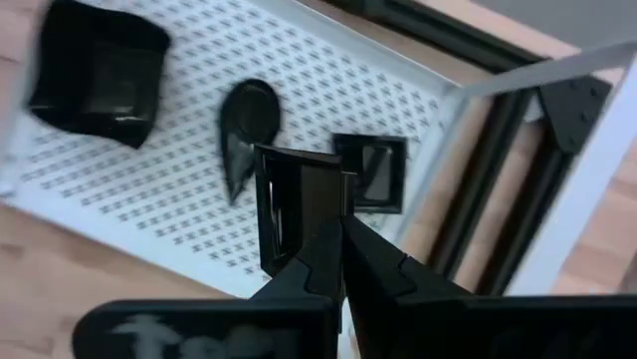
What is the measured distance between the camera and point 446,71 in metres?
0.263

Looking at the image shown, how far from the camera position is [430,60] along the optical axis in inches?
10.27

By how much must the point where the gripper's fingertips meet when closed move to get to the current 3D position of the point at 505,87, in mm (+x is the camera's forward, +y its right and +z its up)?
(95, 109, 76)

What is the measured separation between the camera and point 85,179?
25.9 cm

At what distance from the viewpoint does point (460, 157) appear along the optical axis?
0.274m

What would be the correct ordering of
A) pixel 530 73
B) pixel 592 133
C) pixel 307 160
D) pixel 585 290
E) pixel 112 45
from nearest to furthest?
1. pixel 307 160
2. pixel 530 73
3. pixel 112 45
4. pixel 592 133
5. pixel 585 290

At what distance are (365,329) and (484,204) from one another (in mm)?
224

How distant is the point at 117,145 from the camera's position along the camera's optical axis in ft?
0.846

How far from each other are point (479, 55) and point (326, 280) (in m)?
0.251

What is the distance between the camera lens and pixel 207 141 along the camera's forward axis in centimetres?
26.1

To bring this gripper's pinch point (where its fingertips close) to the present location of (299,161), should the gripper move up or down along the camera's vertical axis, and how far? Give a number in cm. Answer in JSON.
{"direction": "up", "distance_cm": 2.5}

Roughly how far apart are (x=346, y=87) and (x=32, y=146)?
0.253 metres

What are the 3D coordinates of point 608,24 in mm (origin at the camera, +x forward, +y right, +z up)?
(269, 244, 128)

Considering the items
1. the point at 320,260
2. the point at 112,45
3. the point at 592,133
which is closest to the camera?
the point at 320,260

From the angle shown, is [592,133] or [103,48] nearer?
[103,48]

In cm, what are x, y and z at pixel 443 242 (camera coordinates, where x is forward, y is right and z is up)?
(27.2, 10.6, -5.4)

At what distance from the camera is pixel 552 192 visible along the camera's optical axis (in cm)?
26.6

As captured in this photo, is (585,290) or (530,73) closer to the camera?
(530,73)

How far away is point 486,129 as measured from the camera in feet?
0.882

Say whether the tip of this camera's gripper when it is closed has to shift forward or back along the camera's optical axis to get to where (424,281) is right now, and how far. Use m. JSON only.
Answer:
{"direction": "back", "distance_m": 0.046}

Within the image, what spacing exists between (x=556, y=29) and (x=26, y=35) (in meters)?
0.421

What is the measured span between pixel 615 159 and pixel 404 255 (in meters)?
0.322

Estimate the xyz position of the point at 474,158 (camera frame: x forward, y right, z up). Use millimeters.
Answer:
(271, 132, 17)

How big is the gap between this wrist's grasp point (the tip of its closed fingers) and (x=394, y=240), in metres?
0.183

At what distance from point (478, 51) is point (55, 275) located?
39.0 cm

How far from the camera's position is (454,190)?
0.914 ft

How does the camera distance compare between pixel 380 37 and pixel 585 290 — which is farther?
pixel 585 290
